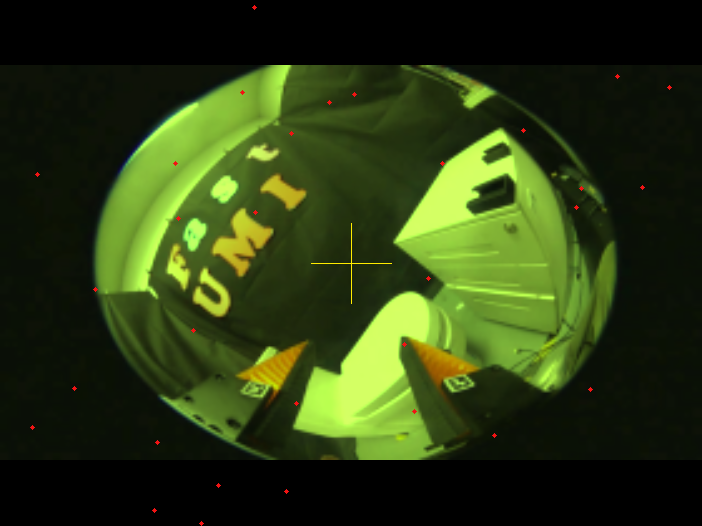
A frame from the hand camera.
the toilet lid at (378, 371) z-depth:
352 millimeters
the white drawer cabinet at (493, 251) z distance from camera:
229 millimeters
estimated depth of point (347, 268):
1032 millimeters
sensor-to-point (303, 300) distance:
1015 millimeters
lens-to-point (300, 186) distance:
967 millimeters
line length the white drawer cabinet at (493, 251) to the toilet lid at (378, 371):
372 millimeters
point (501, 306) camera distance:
356 millimeters
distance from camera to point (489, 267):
278 millimeters
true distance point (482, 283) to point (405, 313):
214 millimeters
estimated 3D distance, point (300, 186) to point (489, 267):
1088 millimeters
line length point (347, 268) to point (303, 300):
340 millimeters
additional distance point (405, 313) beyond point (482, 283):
79 millimeters
